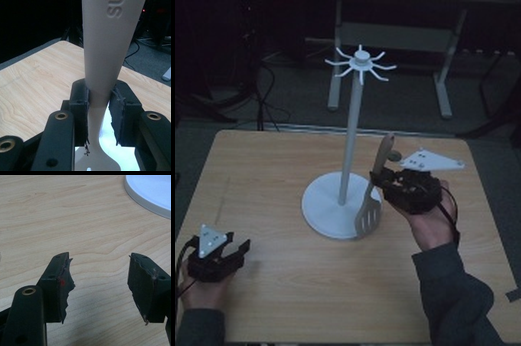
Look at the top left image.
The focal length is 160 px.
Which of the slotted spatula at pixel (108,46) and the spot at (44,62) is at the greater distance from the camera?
spot at (44,62)
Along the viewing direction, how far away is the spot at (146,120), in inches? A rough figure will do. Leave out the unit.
3
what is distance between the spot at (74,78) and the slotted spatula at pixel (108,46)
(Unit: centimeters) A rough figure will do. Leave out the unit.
42
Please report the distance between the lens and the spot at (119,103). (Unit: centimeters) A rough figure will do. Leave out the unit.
8
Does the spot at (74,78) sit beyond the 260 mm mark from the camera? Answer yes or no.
Yes.
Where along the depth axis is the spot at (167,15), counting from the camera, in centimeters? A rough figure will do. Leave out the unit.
152
